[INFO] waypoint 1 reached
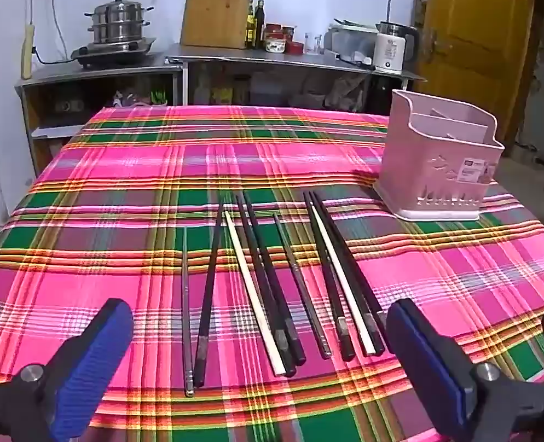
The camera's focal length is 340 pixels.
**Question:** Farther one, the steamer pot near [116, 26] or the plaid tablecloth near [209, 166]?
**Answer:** The steamer pot, it's more distant.

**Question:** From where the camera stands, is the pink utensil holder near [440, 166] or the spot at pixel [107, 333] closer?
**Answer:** The closer one is the spot at pixel [107, 333].

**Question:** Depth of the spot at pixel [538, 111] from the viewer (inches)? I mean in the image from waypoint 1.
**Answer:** I'd say 107.3 inches.

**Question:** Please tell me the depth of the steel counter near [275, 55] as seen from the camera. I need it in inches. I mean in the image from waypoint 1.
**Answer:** 55.6 inches, roughly.

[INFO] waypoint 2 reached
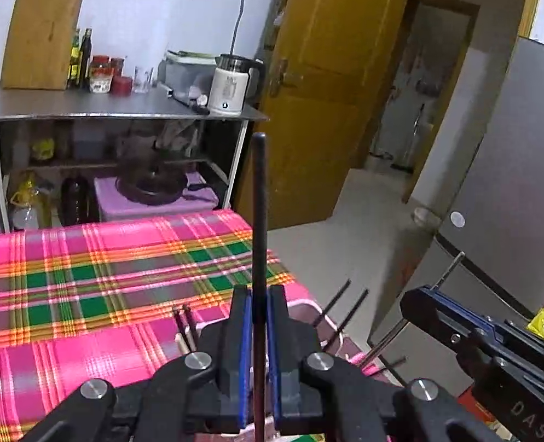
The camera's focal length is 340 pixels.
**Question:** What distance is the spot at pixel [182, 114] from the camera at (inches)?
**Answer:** 46.9 inches, roughly.

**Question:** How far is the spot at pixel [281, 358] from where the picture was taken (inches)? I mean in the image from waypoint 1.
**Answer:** Estimated at 9.0 inches.

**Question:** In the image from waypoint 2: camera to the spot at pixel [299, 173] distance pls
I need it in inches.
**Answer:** The camera is 74.7 inches from the spot at pixel [299, 173].

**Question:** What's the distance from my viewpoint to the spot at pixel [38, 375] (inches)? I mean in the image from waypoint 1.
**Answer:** Looks like 2.4 inches.

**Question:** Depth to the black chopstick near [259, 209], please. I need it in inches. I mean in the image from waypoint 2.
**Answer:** Maybe 4.3 inches.

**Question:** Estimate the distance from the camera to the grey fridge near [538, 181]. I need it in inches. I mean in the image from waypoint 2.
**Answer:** Around 31.1 inches.

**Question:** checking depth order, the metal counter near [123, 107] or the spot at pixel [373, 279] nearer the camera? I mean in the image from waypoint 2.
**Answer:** The metal counter near [123, 107] is in front.

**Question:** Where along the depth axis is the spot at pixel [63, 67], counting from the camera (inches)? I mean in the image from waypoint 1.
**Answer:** It's 46.8 inches away.

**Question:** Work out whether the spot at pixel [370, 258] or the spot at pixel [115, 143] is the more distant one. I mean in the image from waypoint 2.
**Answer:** Farther: the spot at pixel [370, 258]

